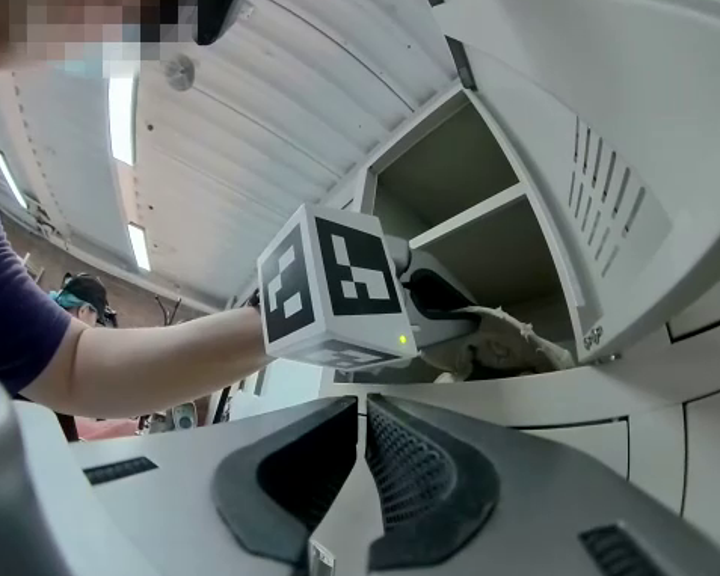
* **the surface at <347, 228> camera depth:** 12 cm
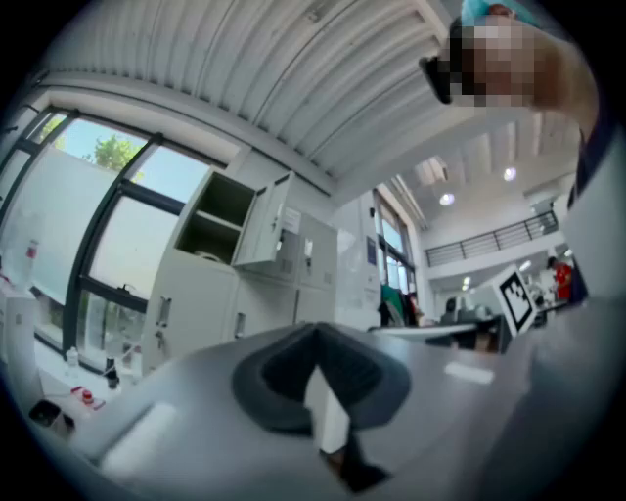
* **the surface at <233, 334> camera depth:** 49 cm
